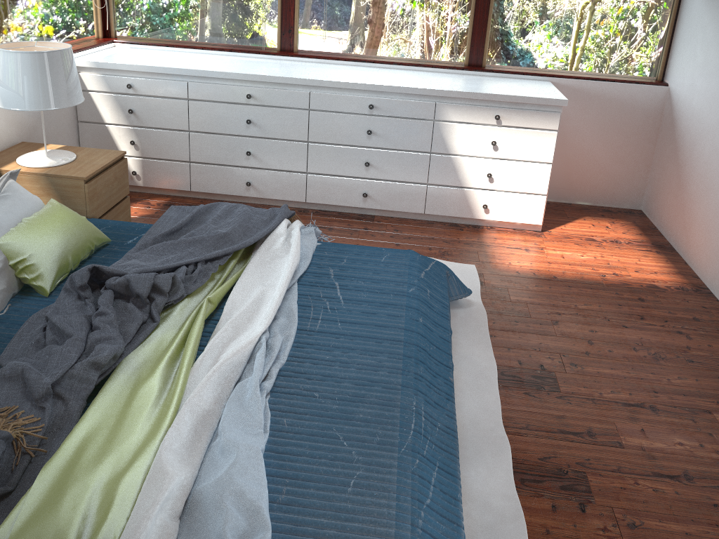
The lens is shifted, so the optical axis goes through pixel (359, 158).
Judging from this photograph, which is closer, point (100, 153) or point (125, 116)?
point (100, 153)

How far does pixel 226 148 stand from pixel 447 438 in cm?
254

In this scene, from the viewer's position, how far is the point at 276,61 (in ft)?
14.0

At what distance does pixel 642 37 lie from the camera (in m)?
4.17

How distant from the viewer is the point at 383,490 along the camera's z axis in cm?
161

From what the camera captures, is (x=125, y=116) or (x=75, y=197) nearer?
(x=75, y=197)

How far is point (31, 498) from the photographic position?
143 cm

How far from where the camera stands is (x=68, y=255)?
2.47 m

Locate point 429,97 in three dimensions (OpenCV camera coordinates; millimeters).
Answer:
(427, -374, 3744)

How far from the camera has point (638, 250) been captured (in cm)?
378

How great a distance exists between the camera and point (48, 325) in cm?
197

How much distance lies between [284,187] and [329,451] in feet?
7.91

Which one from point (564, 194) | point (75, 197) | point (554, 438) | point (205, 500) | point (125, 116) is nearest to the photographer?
point (205, 500)

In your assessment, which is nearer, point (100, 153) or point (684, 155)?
point (100, 153)

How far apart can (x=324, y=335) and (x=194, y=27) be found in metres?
2.95

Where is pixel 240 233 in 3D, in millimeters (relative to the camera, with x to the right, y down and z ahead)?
(-523, 329, 2690)

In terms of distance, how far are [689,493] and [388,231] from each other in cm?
211

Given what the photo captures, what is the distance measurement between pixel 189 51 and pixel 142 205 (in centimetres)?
118

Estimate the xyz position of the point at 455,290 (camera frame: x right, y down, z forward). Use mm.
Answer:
(466, 641, 2976)

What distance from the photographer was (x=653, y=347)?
2.81 metres

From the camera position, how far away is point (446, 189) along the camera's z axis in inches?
154

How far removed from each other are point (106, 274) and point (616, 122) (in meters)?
3.45

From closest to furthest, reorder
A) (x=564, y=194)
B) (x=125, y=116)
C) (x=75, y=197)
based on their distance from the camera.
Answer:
(x=75, y=197), (x=125, y=116), (x=564, y=194)
